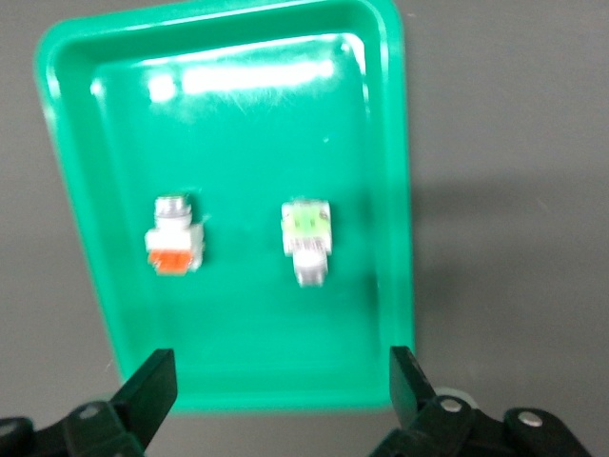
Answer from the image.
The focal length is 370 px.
- Less than 21 cm from the camera: is that where the shallow green plastic tray at (85, 229) is? (yes/no)
- No.
- How distant is point (539, 421) from the shallow green plastic tray at (85, 229)? Tell me briefly.
- roughly 31.8 cm
- Depth estimate for point (448, 392), please. Tell me briefly.
- 34.3 cm, roughly.
- which one closer to camera, point (378, 431) or point (535, 418)? Tell me briefly.
- Pretty sure it's point (535, 418).
- What distance separates point (54, 316) from the camera? Tell me briefly.
- It's 35.9 cm away.
- does point (287, 172) sit further than 10 cm away from the lens
(yes/no)
- Yes.
- Is point (539, 421) farther from the camera than point (196, 409), or is it the other way around? Tell me briefly.
- Probably point (196, 409).
